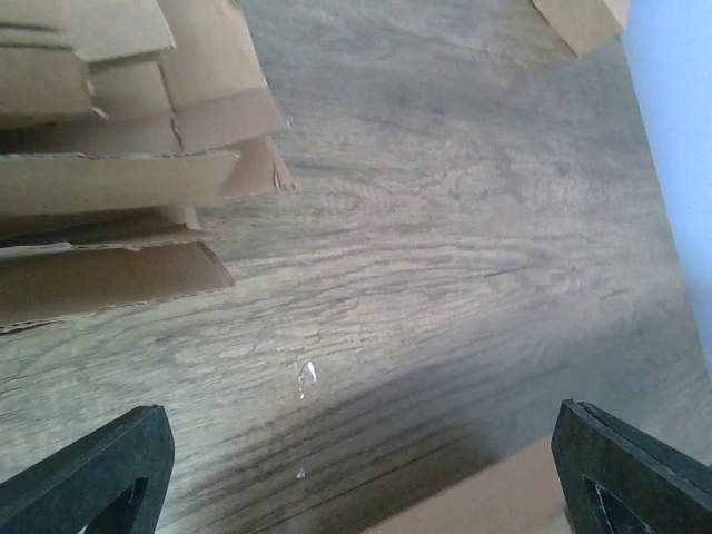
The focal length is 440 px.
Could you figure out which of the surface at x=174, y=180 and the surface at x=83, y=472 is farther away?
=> surface at x=174, y=180
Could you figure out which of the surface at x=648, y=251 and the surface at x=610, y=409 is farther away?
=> surface at x=648, y=251
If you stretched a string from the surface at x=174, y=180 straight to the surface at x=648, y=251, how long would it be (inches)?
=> 24.0
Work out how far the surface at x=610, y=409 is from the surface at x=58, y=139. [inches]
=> 21.1
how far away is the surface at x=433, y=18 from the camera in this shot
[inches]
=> 16.6
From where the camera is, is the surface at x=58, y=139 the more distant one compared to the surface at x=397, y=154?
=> No
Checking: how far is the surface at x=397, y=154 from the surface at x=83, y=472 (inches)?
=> 13.1
